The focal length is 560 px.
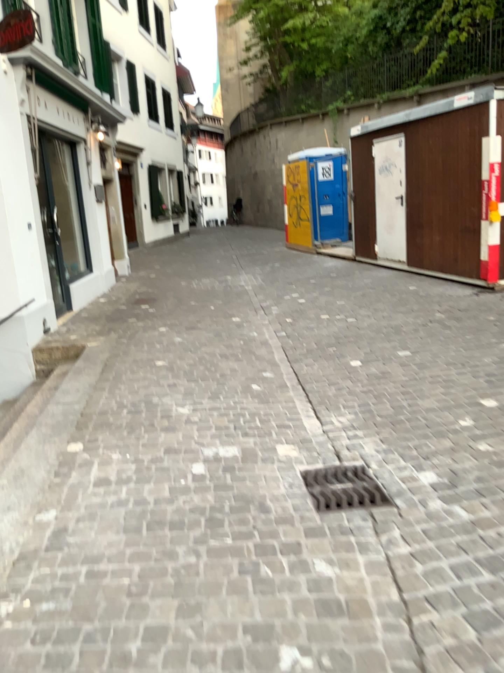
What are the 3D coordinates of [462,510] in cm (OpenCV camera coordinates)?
(96, 80, 256)

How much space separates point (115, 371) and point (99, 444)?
155cm

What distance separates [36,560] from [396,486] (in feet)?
5.62

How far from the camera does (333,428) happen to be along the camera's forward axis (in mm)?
3613

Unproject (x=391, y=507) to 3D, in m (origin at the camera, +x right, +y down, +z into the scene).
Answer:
(0.65, 0.82, 2.64)

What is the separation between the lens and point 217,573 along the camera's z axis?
2176 millimetres

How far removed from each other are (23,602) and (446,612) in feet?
4.96

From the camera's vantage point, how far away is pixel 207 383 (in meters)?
4.46

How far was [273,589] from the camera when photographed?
2.09m

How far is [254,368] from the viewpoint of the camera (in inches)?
190

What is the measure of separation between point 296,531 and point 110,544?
805 millimetres

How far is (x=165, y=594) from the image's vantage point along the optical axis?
6.76 ft

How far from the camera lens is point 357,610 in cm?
197

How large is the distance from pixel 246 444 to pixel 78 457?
981 millimetres

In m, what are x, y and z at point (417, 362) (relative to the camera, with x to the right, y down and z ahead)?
(1.38, 0.24, 4.70)

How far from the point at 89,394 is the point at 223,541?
2.26m

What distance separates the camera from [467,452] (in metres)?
3.12

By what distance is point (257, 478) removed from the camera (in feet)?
9.72
